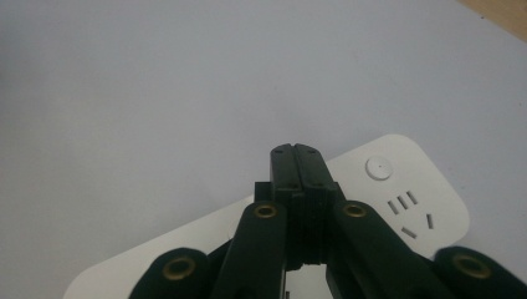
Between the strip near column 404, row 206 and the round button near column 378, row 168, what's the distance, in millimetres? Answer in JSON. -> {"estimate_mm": 23}
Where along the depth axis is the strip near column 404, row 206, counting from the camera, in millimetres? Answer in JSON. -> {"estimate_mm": 140}
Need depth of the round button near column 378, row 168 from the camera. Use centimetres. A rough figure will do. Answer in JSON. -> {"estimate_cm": 15}
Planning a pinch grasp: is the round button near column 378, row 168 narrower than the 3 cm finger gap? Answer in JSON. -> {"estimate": true}
